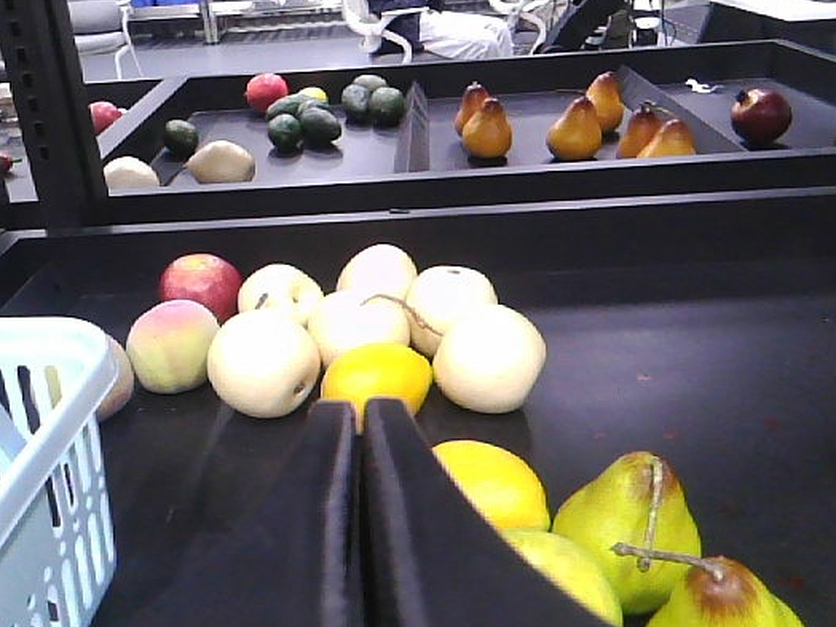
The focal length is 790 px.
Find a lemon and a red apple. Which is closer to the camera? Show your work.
Lemon: at (500, 484), depth: about 44.6 cm
Red apple: at (761, 110), depth: about 110.7 cm
Compare the depths: 44.6 < 110.7
Answer: lemon
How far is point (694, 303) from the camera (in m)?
0.74
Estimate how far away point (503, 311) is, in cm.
59.3
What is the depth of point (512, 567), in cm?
7.5
